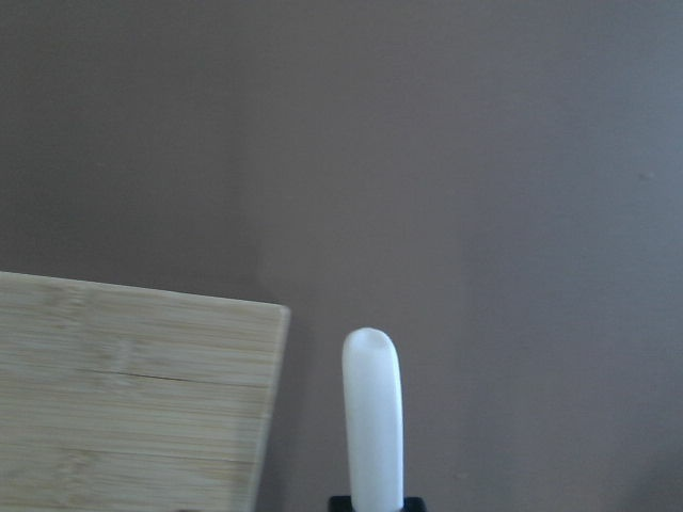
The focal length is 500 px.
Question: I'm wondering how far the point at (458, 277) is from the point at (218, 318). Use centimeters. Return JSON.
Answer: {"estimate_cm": 11.3}

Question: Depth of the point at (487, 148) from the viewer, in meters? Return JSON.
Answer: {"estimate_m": 0.245}

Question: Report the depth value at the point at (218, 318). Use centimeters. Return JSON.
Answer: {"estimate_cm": 20.8}

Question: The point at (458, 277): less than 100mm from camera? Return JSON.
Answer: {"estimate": false}

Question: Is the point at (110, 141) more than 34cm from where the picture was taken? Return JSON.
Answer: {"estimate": false}

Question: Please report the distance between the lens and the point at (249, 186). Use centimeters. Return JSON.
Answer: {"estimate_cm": 22.7}

